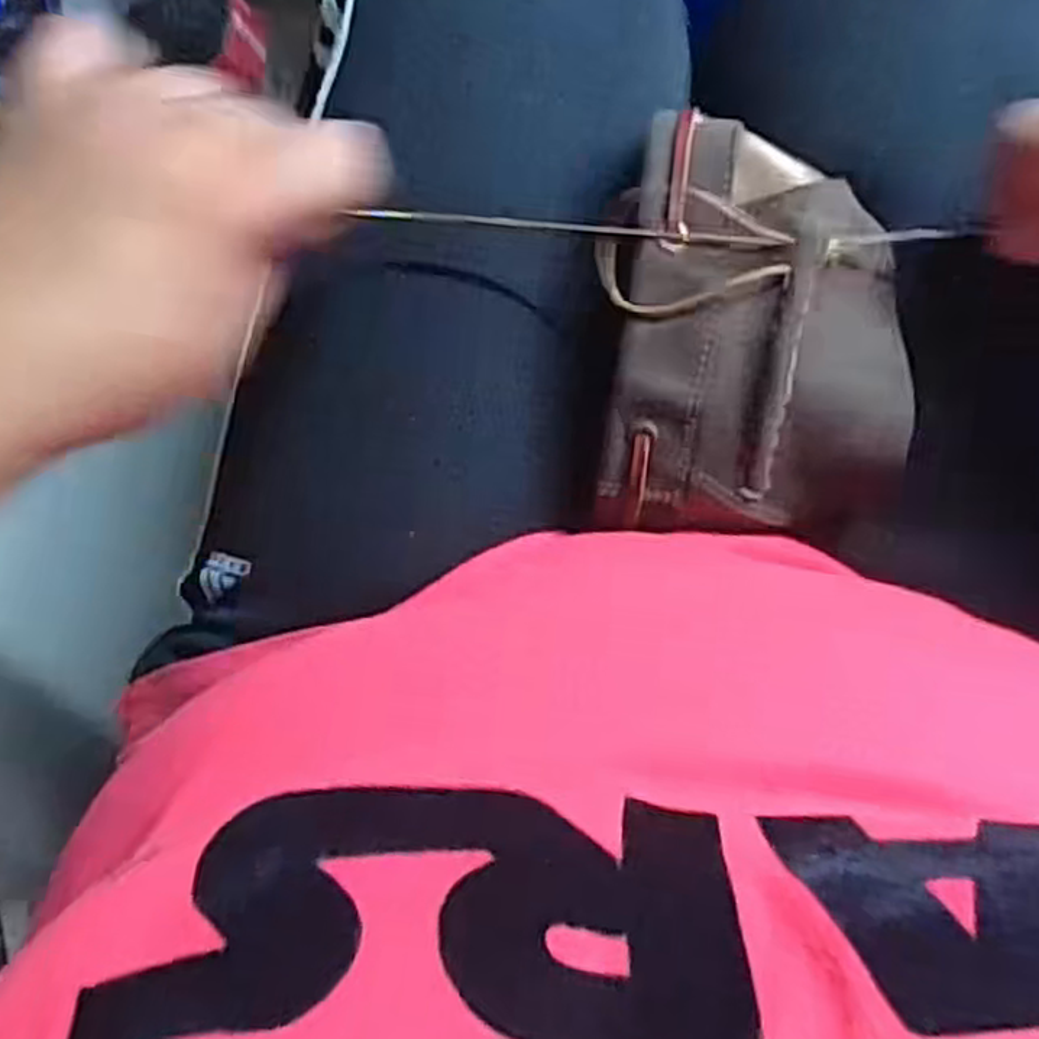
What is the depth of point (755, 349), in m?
0.28
